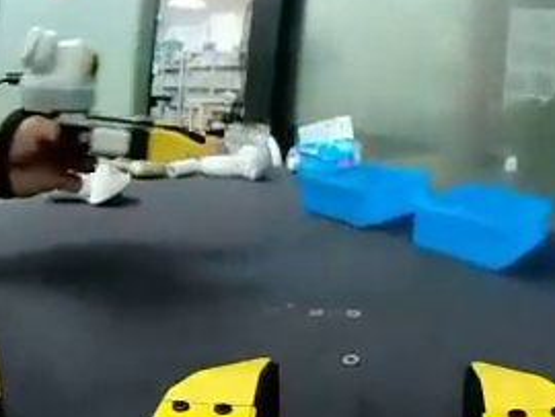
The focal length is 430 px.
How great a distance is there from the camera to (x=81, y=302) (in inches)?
12.10

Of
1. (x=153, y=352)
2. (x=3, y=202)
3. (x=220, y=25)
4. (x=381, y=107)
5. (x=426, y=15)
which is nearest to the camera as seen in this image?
(x=153, y=352)

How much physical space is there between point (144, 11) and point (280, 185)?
1350mm

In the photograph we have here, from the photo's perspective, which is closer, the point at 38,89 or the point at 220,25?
the point at 38,89

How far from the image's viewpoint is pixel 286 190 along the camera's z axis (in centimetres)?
72.0

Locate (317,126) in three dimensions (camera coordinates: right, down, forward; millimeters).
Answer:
(79, -163, 855)

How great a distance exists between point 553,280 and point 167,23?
69.50 inches

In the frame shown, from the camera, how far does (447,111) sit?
719 mm

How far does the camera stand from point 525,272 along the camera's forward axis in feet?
1.270

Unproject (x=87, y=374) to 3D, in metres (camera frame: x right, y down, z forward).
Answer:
(-0.116, 0.098, 0.227)

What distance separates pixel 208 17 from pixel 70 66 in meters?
1.328

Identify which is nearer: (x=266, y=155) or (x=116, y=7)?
(x=266, y=155)

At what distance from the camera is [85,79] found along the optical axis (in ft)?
1.151

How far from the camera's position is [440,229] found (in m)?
0.429

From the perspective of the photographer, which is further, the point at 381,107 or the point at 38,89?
the point at 381,107

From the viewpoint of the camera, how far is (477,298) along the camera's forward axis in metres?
0.336

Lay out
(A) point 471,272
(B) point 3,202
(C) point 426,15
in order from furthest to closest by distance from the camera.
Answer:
(C) point 426,15 > (B) point 3,202 > (A) point 471,272

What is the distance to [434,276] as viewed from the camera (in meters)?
0.384

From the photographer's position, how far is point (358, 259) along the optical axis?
42.6 cm

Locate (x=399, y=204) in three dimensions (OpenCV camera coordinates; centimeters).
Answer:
(16.1, -0.4, 55.9)

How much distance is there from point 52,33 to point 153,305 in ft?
0.796

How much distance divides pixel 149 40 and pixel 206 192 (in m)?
1.326

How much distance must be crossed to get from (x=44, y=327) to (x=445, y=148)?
2.254 ft
